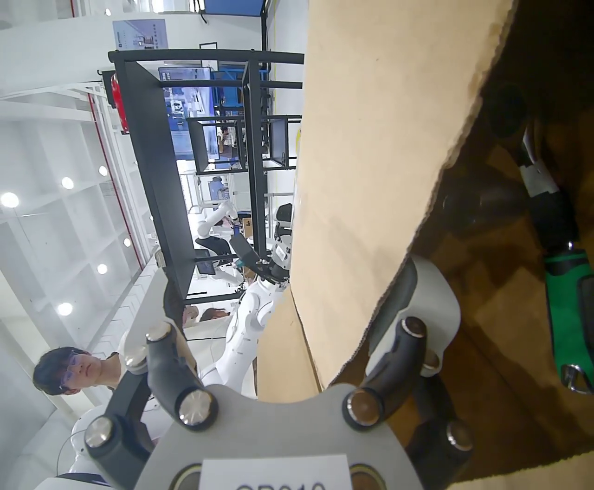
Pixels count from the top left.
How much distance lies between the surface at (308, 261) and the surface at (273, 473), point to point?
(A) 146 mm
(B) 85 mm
(A) 146 mm
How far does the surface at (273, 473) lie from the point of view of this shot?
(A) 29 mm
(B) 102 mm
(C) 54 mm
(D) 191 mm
(C) 54 mm
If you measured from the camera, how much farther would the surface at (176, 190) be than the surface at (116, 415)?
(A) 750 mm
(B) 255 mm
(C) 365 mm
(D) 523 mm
(A) 750 mm
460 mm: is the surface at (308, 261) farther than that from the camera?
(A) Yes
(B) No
(B) No
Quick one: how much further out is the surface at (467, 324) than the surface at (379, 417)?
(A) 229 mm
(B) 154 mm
(B) 154 mm
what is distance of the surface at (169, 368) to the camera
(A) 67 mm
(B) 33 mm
(A) 67 mm
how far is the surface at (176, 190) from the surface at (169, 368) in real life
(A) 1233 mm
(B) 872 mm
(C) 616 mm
(B) 872 mm
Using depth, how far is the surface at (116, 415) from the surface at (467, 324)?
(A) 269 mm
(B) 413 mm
(A) 269 mm
